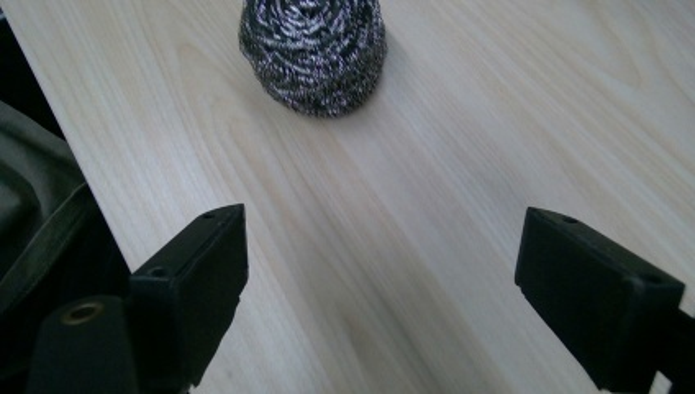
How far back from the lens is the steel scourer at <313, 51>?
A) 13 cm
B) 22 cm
A
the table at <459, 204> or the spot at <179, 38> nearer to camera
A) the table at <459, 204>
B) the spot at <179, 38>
A
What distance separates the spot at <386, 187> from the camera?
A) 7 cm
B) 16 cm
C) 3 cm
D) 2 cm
B
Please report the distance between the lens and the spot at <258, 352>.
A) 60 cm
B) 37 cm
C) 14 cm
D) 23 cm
C
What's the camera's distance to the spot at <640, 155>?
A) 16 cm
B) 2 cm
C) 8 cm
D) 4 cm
A
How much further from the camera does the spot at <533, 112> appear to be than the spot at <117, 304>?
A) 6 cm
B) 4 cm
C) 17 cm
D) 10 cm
D
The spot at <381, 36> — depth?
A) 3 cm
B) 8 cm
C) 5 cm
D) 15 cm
D
